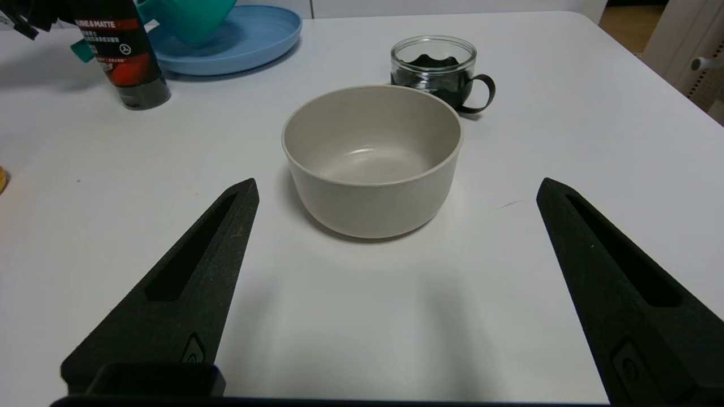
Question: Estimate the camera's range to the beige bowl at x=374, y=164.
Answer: 288 millimeters

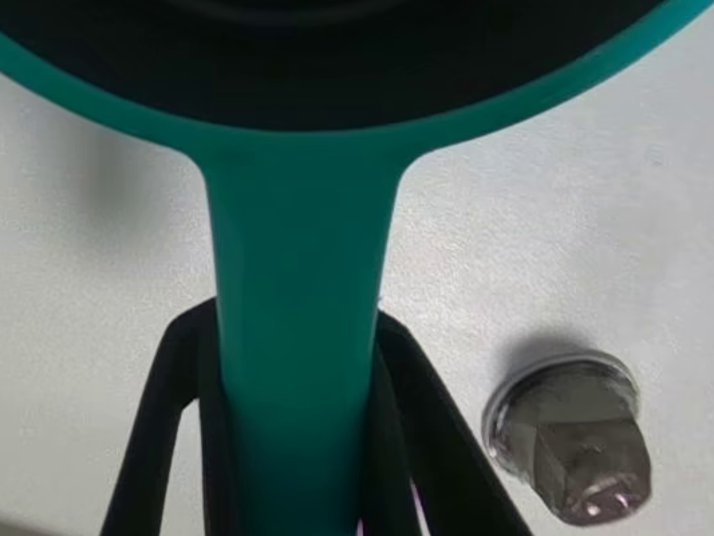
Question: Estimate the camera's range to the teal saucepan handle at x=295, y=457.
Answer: 106 millimeters

